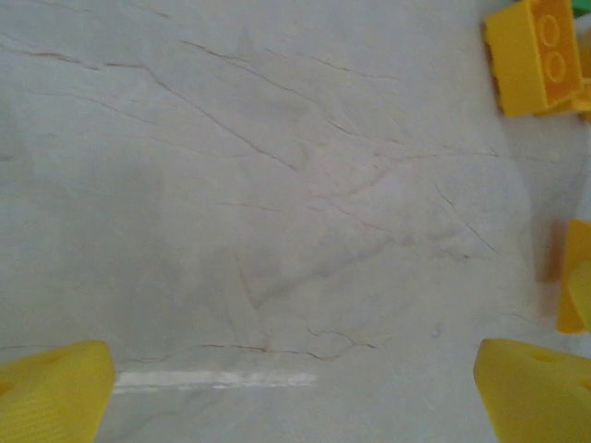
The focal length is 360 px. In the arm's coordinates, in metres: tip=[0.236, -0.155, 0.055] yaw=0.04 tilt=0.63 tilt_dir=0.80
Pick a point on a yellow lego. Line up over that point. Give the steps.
Yellow lego: pixel (530, 37)
Where the gripper would land: (239, 319)
Offset right in the image ≈ 0.123 m
Offset up in the image ≈ 0.112 m
Image right, in the arm's axes = (cos(yaw), sin(yaw)) = (cos(0.04), sin(0.04)) = (0.999, 0.040)
Image up, in the arm's axes = (-sin(yaw), cos(yaw)) = (-0.040, 0.999)
Move = offset right × image right + offset up × image up = 0.123 × (0.999, 0.040) + 0.112 × (-0.040, 0.999) = (0.118, 0.117) m
Goal = tip + move = (0.236, -0.155) + (0.118, 0.117) = (0.354, -0.038) m
Length of the move = √(0.118² + 0.117²) = 0.166 m
Lined up already (within 0.02 m)? 0.166 ≥ 0.02, so no
